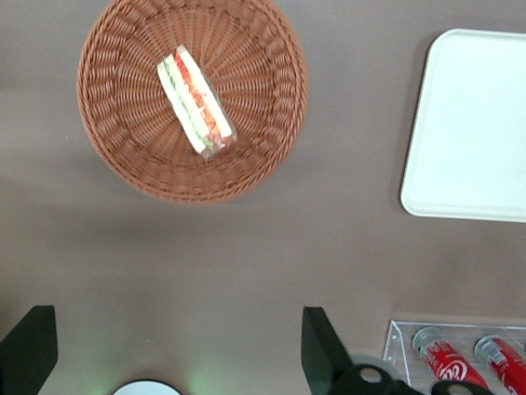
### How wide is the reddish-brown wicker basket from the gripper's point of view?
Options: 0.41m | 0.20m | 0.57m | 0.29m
0.29m

